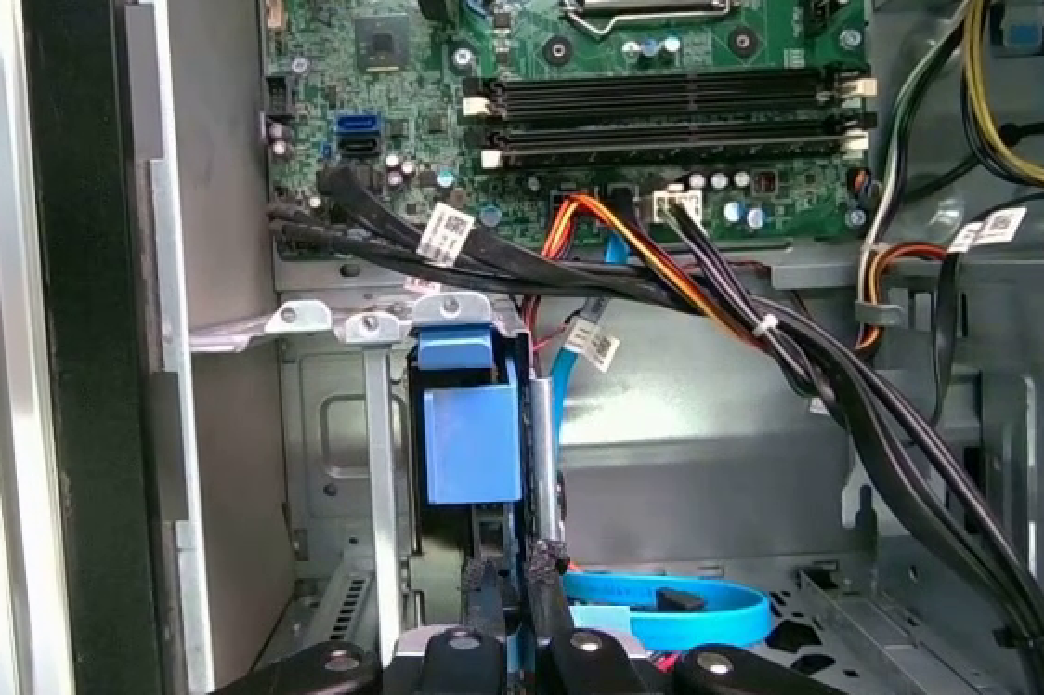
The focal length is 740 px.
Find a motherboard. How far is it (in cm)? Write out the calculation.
Position in the image: (509, 28)
Opposite edges: (264, 47), (864, 47)
Span in the image = 864 - 264 = 600 px
Actual span ≈ 24.4 cm
Depth = focal length · actual span / span in the image = 740 · 24.4 / 600 = 30.1 cm
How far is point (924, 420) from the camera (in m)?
0.228
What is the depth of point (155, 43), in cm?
15.0
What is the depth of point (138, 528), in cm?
15.0
